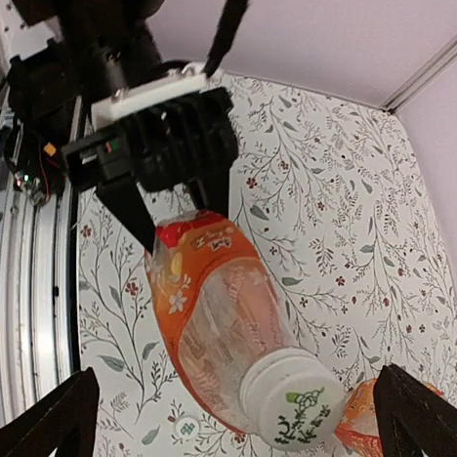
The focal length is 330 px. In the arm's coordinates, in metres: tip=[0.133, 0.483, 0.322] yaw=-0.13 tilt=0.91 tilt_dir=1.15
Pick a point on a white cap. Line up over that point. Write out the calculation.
White cap: pixel (292, 398)
Spot straight below the gripper: (236, 390)
Error right in the picture ≈ 0.011 m
Error up in the picture ≈ -0.002 m
Picture right, in the arm's axes = (cos(yaw), sin(yaw)) = (cos(-0.13), sin(-0.13)) = (0.992, -0.130)
Picture up, in the arm's axes = (-sin(yaw), cos(yaw)) = (0.130, 0.992)
Move = error right × picture right + error up × picture up = 0.011 × (0.992, -0.130) + (-0.002) × (0.130, 0.992) = (0.011, -0.003) m
New position = tip + move = (0.133, 0.483) + (0.011, -0.003) = (0.144, 0.480) m
Length of the move = √(0.011² + (-0.003)²) = 0.011 m
Lined up to begin with (within 0.02 m)? 0.011 < 0.02, so yes
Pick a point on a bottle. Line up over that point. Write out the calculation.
Bottle: pixel (237, 358)
Spot straight below the gripper: (236, 390)
Error right in the picture ≈ 0.007 m
Error up in the picture ≈ 0.011 m
Picture right, in the arm's axes = (cos(yaw), sin(yaw)) = (cos(-0.13), sin(-0.13)) = (0.992, -0.130)
Picture up, in the arm's axes = (-sin(yaw), cos(yaw)) = (0.130, 0.992)
Move = error right × picture right + error up × picture up = 0.007 × (0.992, -0.130) + 0.011 × (0.130, 0.992) = (0.008, 0.010) m
New position = tip + move = (0.133, 0.483) + (0.008, 0.010) = (0.141, 0.493) m
Length of the move = √(0.008² + 0.010²) = 0.013 m
Lined up to begin with (within 0.02 m)? 0.013 < 0.02, so yes
